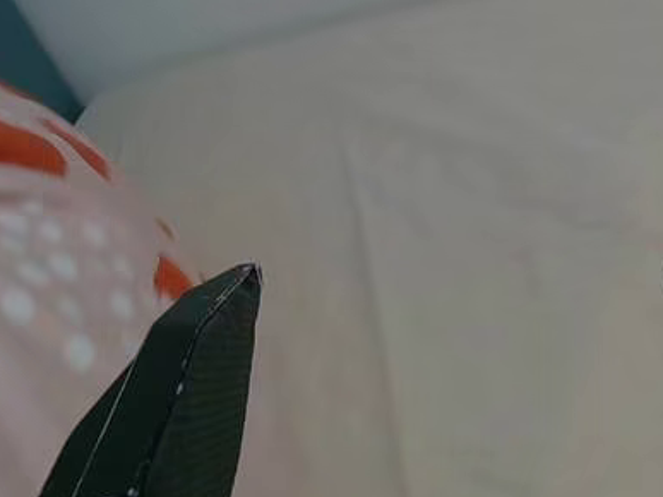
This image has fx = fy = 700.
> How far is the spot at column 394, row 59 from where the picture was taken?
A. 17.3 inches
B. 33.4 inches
B
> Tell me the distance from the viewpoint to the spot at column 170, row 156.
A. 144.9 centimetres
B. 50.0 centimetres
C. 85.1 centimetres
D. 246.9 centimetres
C
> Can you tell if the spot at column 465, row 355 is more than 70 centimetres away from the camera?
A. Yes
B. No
B
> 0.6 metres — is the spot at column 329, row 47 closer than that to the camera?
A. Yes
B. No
B
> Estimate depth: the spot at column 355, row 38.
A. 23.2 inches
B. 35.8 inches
B
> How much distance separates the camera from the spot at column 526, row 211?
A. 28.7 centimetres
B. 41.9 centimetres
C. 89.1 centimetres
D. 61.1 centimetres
D
